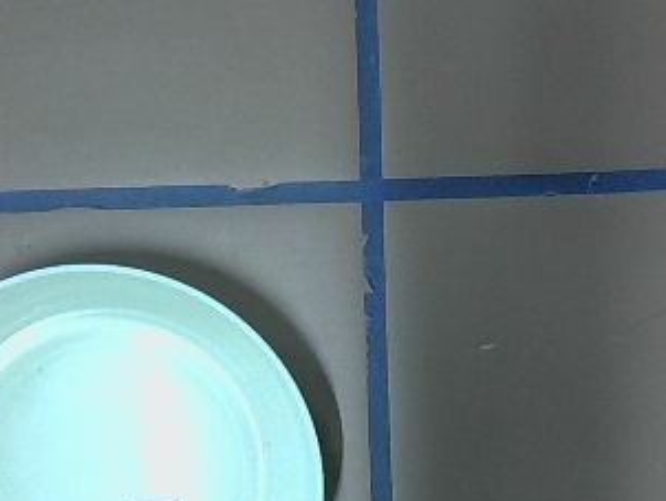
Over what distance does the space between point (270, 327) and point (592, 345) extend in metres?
0.147

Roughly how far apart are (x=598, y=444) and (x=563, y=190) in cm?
11.9

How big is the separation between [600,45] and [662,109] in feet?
0.130

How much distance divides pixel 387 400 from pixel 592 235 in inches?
4.72

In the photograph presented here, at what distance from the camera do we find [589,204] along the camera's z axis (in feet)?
1.495

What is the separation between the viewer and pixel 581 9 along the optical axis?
1.462ft

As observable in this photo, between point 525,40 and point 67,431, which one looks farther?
point 67,431

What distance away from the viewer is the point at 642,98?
449 mm

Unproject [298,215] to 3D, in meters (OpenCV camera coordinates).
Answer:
(-0.015, -0.016, 0.464)

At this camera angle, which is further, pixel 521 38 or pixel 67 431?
pixel 67 431

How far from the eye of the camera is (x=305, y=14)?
1.486 feet

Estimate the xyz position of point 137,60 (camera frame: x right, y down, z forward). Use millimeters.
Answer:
(-84, -82, 460)

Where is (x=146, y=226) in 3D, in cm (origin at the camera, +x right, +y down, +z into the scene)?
(-8.2, -1.1, 46.8)

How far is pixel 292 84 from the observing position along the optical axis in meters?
0.457

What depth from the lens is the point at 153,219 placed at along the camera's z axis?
0.468 metres

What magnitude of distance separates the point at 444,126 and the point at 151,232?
0.455 ft

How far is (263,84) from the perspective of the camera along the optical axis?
45.8cm

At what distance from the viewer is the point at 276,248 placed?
0.466 m

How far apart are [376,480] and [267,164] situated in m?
0.153

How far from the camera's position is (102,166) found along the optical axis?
46.6 centimetres
